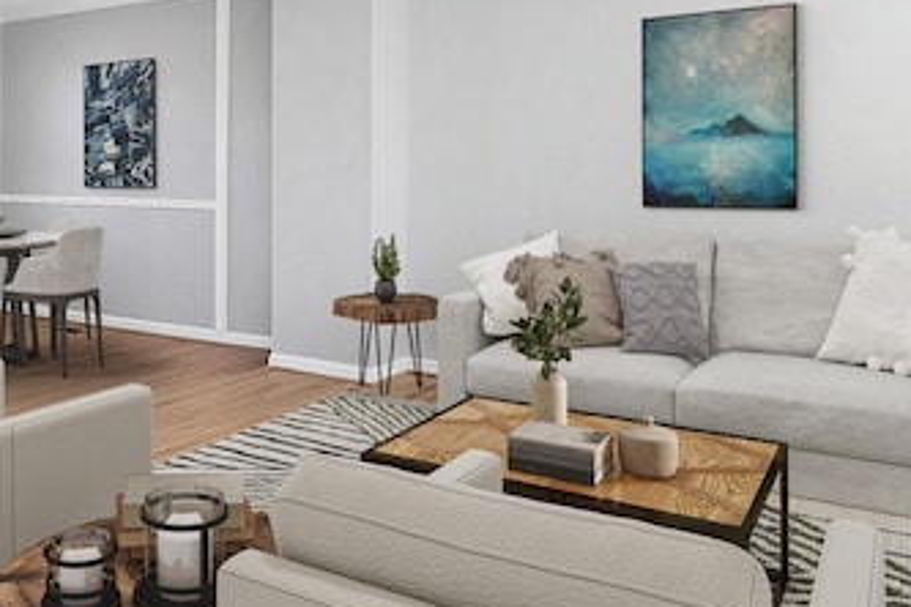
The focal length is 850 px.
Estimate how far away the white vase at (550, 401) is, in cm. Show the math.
Opposite edges: (555, 370), (555, 424)
Actual span ≈ 16.3 cm
Span in pixels = 424 - 370 = 54 px
Distance from the camera = focal length × actual span / span in pixels = 850 × 16.3 / 54 = 256.6 cm
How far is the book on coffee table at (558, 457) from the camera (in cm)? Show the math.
Opposite edges: (506, 442), (610, 461)
Actual span ≈ 27.8 cm
Span in pixels = √((610 - 506)² + (461 - 442)²) = 106 px
Distance from the camera = focal length × actual span / span in pixels = 850 × 27.8 / 106 = 222.9 cm
